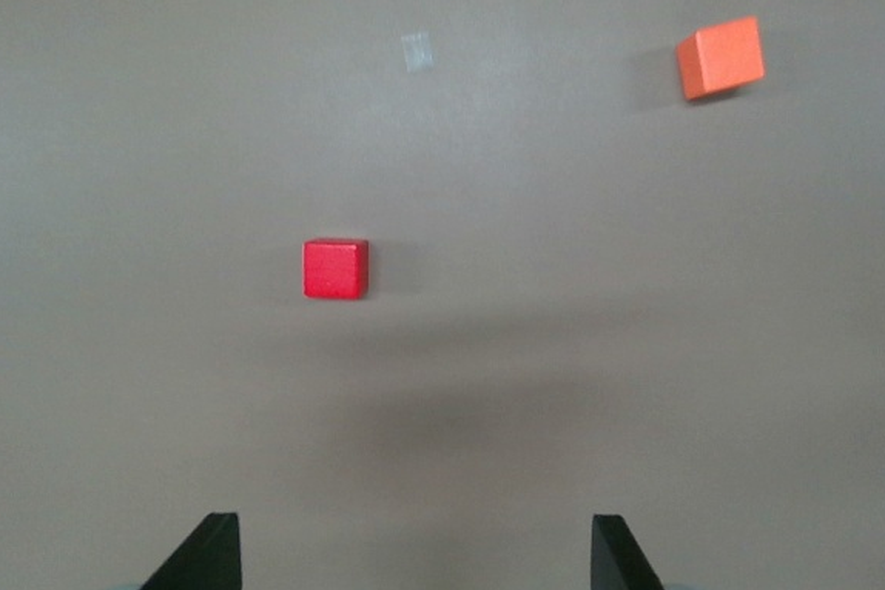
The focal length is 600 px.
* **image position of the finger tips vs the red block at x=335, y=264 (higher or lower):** Lower.
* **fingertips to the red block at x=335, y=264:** Left by 94 mm, up by 64 mm, forward by 358 mm.
